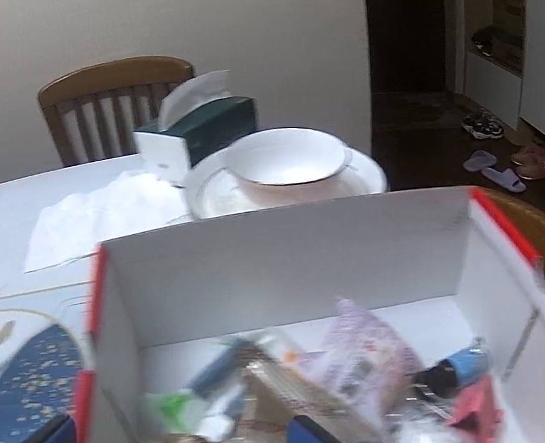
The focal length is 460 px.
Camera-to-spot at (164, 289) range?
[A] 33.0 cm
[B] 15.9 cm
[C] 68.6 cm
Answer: [A]
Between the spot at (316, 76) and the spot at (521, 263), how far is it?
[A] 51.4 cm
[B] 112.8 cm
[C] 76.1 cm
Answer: [B]
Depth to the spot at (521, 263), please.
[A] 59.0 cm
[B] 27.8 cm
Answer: [B]
